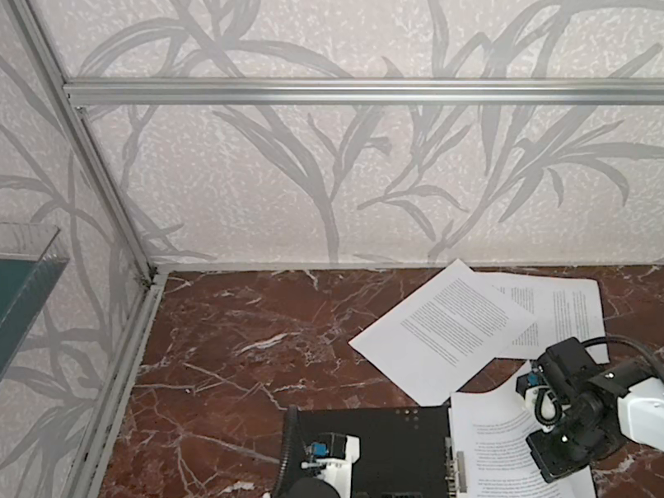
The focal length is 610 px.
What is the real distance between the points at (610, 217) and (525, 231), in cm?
16.8
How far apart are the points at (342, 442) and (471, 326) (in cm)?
46.8
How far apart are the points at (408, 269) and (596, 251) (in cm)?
39.6
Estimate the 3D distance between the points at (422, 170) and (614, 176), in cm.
35.6
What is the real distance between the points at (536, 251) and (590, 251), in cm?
11.3
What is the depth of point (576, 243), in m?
1.254
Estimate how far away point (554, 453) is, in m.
0.811
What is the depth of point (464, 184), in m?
1.136
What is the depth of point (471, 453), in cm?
97.0
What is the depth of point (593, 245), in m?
1.253
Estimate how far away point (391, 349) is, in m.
1.109
